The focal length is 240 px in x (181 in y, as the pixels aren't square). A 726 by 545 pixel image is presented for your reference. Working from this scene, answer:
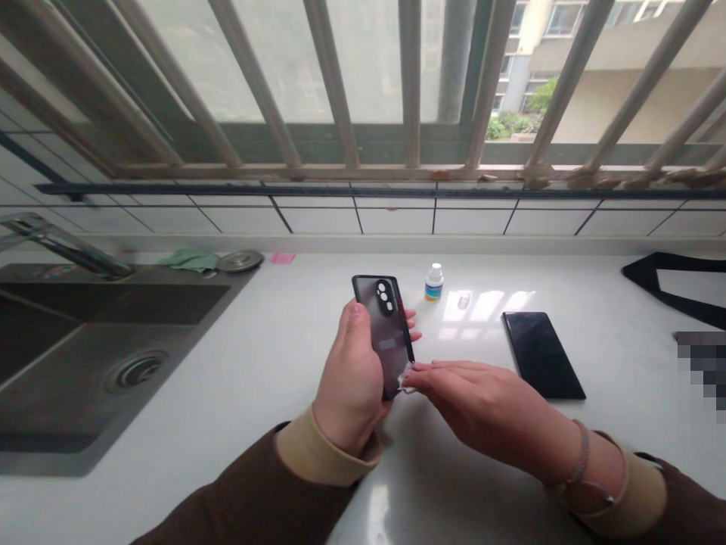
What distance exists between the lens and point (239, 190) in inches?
19.29

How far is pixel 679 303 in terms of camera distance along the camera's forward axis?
1.023ft

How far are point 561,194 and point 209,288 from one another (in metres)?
0.702

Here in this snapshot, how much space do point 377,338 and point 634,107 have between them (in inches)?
20.58

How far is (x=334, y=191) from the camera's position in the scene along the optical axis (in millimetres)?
448

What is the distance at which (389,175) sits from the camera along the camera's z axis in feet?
1.345

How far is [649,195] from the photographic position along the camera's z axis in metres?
0.327

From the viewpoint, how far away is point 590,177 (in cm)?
32.8

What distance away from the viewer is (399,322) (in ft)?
0.980

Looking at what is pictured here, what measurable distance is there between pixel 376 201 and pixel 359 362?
36.7 cm

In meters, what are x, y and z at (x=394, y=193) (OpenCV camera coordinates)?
(0.058, -0.185, 0.425)

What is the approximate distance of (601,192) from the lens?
1.121 ft

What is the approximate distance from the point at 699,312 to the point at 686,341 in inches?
4.14

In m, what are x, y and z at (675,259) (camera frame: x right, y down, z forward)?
(0.643, -0.038, 0.375)

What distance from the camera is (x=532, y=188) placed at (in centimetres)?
36.3

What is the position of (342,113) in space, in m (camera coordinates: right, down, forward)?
(-0.025, -0.299, 0.360)

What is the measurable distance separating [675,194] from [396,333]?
571mm
